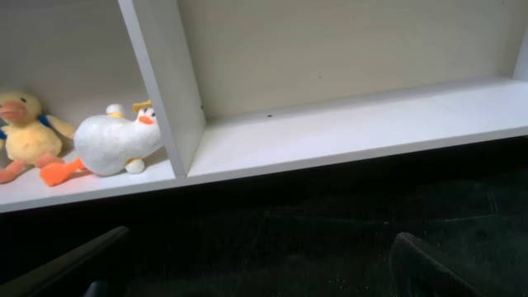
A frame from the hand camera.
Sweeping across the picture rightward, which of the yellow plush duck at x=34, y=143 or the white plush duck at x=114, y=140 gets touched first?
the yellow plush duck
From the camera, which is not to the right of the other, the yellow plush duck at x=34, y=143 or the white plush duck at x=114, y=140?
the yellow plush duck
